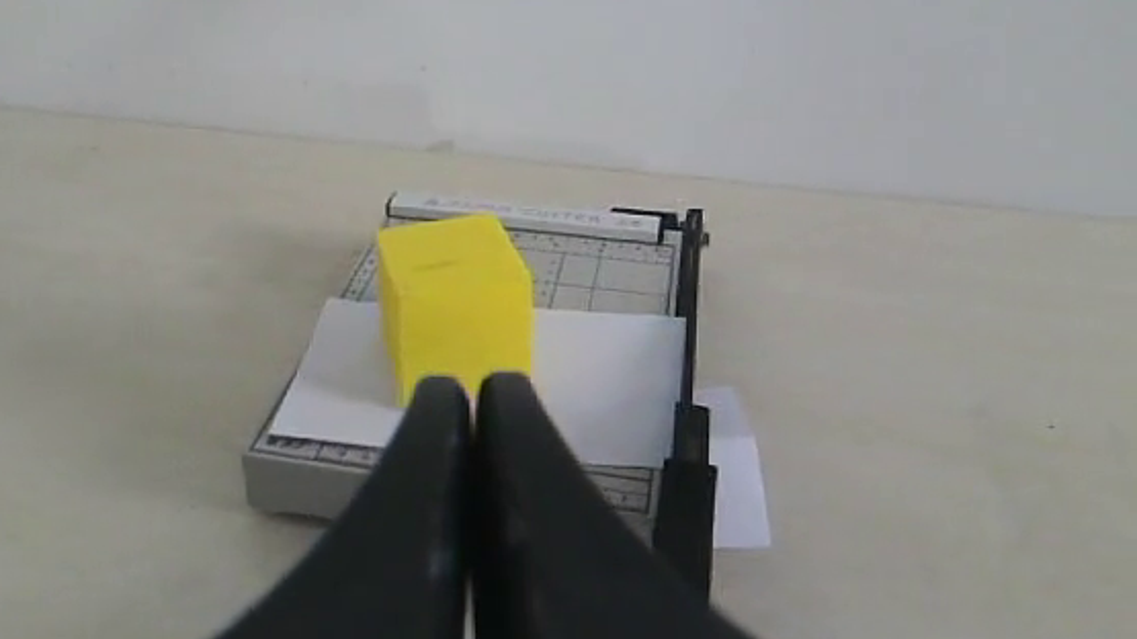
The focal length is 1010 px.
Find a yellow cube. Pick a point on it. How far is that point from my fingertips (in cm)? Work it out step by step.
Where the fingertips would meet: at (474, 444), depth ≈ 12.0 cm
Yellow cube: at (451, 275), depth ≈ 44.5 cm
Ahead = object depth − fingertip depth = 44.5 − 12.0 = 32.5 cm
Right of the fingertips ≈ -1.2 cm
Down from the fingertips ≈ 1.2 cm
Straight-line distance = √(ahead² + right² + down²) = √(32.5² + (-1.2)² + 1.2²) = 32.5 cm
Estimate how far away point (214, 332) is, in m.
0.57
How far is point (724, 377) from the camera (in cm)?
52.9
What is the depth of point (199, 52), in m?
0.77
